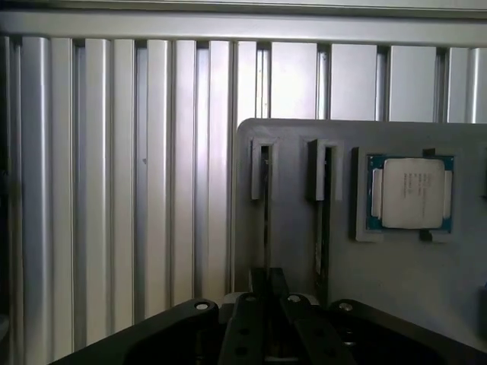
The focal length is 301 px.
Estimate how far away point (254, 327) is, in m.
0.09
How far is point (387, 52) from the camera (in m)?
0.20
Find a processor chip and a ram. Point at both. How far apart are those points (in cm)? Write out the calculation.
Processor chip: at (411, 194), depth ~ 17.8 cm
Ram: at (266, 198), depth ~ 18.4 cm
Gap in the image plane ~ 8.6 cm
Depth gap = 18.4 - 17.8 = 0.6 cm
Distance = sqrt(gap in the image plane**2 + depth gap**2) = sqrt(8.6**2 + 0.6**2) = 8.6 cm
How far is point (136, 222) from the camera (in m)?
0.20
